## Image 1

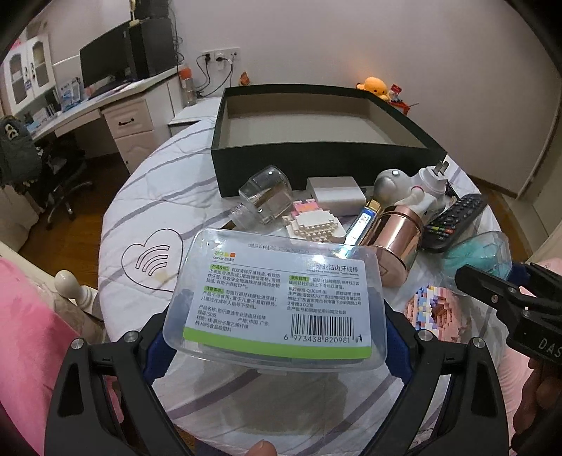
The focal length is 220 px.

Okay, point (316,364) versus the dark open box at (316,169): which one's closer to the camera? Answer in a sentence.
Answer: Point (316,364) is closer to the camera.
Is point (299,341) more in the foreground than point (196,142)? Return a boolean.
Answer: True
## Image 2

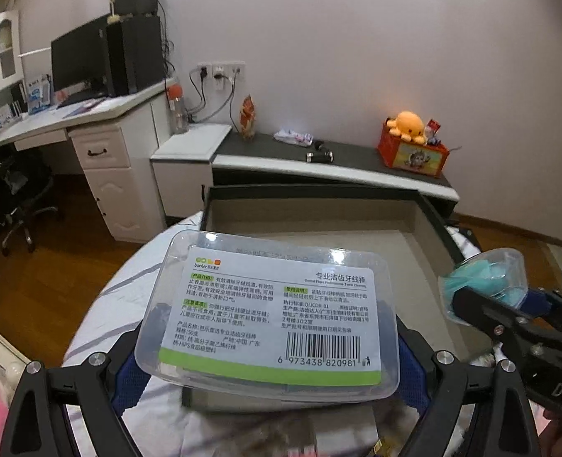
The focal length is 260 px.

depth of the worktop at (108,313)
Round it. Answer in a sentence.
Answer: The depth is 21 cm.
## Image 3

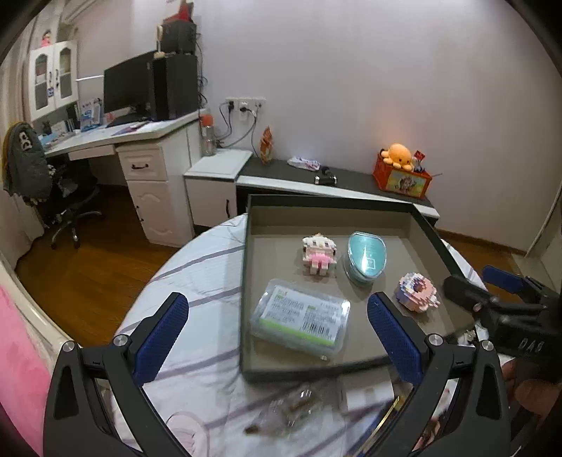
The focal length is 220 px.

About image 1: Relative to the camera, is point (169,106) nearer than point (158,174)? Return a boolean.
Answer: False
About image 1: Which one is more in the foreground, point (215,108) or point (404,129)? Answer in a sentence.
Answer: That's point (404,129).
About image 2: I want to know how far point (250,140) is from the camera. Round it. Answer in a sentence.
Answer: Its depth is about 122 cm.
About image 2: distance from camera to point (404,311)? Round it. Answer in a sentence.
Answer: It's about 24 cm away.
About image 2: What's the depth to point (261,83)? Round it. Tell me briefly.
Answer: Approximately 114 cm.
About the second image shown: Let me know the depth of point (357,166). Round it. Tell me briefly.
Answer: Depth: 111 cm.
